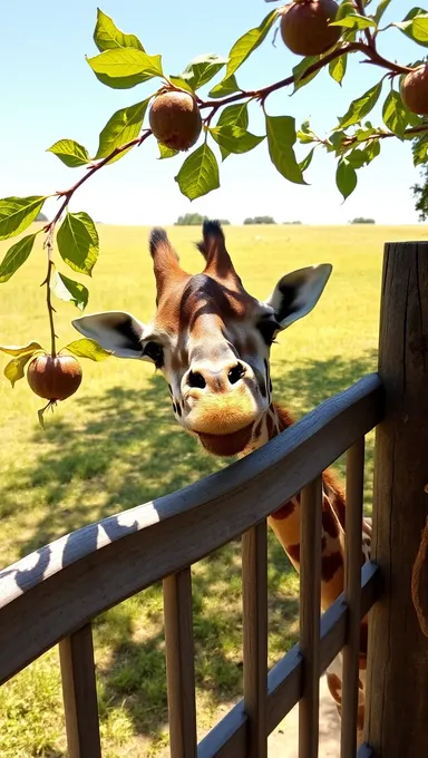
Measured from the camera, the brown fruit at [175, 119] is 1.3 meters away.
The real-world distance between the vertical fence slat at [352, 595] and the fruit stem at [49, 292] is approximately 1.1 meters.
Comparing the tree branch at [247, 97] and the vertical fence slat at [352, 595], the more distant object is the vertical fence slat.
The camera sees the fruit stem at [49, 292] at a depth of 1.4 meters.
The range from the camera to pixel [392, 497] is 2.2 meters.
Between pixel [49, 388] and pixel [392, 447], the nearer to the camera turns out to be pixel [49, 388].
